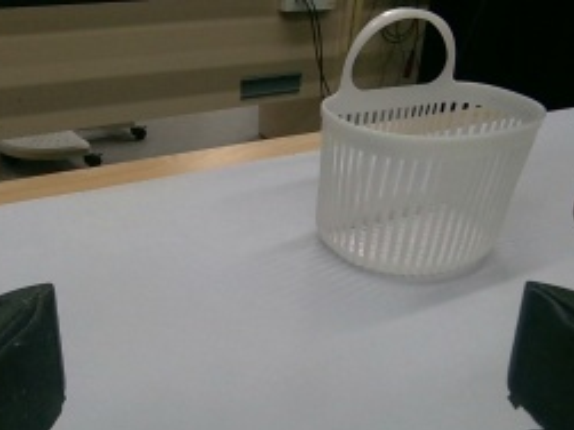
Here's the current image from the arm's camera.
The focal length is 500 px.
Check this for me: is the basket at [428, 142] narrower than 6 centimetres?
nope

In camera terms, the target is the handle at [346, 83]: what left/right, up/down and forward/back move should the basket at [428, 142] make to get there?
3.0 centimetres left, then 5.3 centimetres up, then 5.6 centimetres forward

